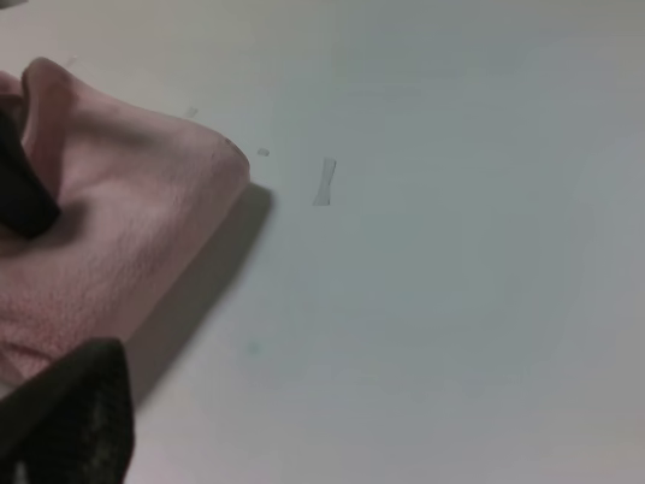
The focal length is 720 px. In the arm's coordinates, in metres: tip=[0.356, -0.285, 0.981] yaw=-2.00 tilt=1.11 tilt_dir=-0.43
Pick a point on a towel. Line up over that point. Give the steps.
Towel: at (122, 219)
Spot straight below the gripper: below the picture
Gap right in the picture ≈ -0.147 m
Gap up in the picture ≈ 0.198 m
Picture right, in the arm's axes = (cos(yaw), sin(yaw)) = (cos(-2.00), sin(-2.00)) = (-0.416, -0.909)
Picture up, in the arm's axes = (-sin(yaw), cos(yaw)) = (0.909, -0.416)
Move = gap right × picture right + gap up × picture up = -0.147 × (-0.416, -0.909) + 0.198 × (0.909, -0.416) = (0.241, 0.051) m
Goal = tip + move = (0.356, -0.285) + (0.241, 0.051) = (0.597, -0.234) m
Distance to move = √(0.241² + 0.051²) = 0.246 m
Already lined up (within 0.02 m)? 0.246 ≥ 0.02, so no
